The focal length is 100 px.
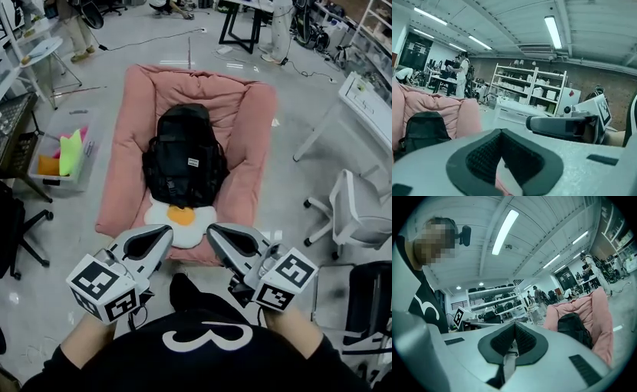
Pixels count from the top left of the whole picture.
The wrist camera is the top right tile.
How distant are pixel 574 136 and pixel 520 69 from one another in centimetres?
380.8

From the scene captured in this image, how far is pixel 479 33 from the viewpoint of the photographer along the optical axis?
11.129 ft

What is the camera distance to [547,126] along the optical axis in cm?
14.8

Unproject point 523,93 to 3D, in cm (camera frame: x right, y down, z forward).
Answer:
(36.7, -15.4, 370.6)

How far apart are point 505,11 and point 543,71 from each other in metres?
2.295

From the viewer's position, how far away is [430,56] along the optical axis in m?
3.515

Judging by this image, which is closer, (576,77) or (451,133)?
(451,133)

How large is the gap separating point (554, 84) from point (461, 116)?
324.3 centimetres

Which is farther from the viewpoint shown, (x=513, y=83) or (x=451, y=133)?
(x=513, y=83)

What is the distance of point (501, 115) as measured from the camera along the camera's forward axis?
1475 millimetres

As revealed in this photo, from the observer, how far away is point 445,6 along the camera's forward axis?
1705mm

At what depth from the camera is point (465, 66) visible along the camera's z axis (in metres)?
2.125

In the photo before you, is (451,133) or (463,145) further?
(451,133)

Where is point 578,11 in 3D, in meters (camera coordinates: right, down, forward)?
(1.462, -1.744, 1.410)

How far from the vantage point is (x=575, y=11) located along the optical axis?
1.434 m

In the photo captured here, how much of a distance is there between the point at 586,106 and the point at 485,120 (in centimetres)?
274.6

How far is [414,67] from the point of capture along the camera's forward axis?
129.67 inches
